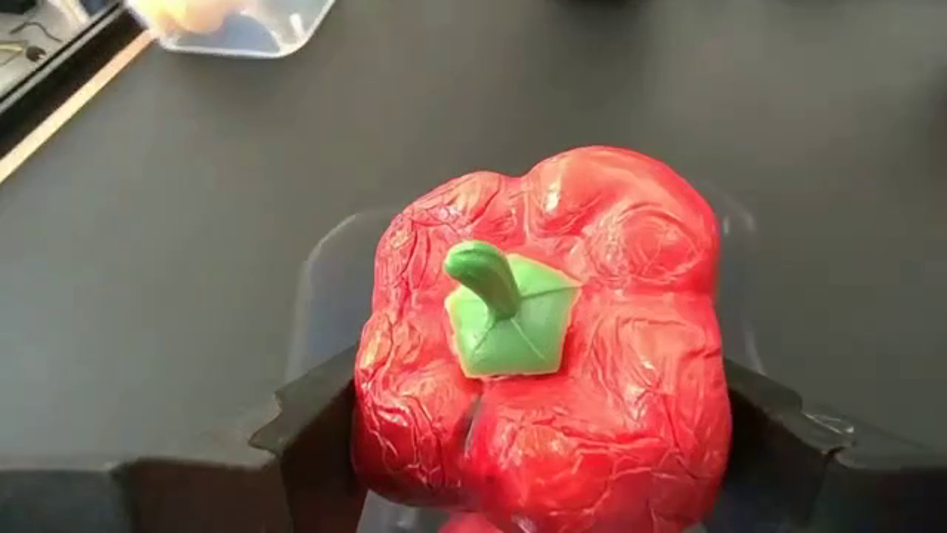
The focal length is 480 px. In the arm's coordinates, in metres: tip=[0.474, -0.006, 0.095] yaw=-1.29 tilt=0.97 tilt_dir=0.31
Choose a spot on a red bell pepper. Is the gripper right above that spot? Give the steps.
Red bell pepper: pixel (546, 333)
Going straight down, the gripper lands at: (522, 354)
Error right in the image ≈ 0.002 m
Error up in the image ≈ -0.016 m (measured parallel to the ground, though from here the point appears above the landing spot)
Image right, in the arm's axes = (cos(yaw), sin(yaw)) = (cos(-1.29), sin(-1.29)) = (0.277, -0.961)
Image up, in the arm's axes = (-sin(yaw), cos(yaw)) = (0.961, 0.277)
Move = error right · image right + error up · image up = 0.002 · (0.277, -0.961) + (-0.016) · (0.961, 0.277) = (-0.015, -0.006) m
Goal = tip + move = (0.474, -0.006) + (-0.015, -0.006) = (0.459, -0.012) m
Distance to move = √((-0.015)² + (-0.006)²) = 0.016 m
Lined up (within 0.02 m)? 0.016 < 0.02, so yes
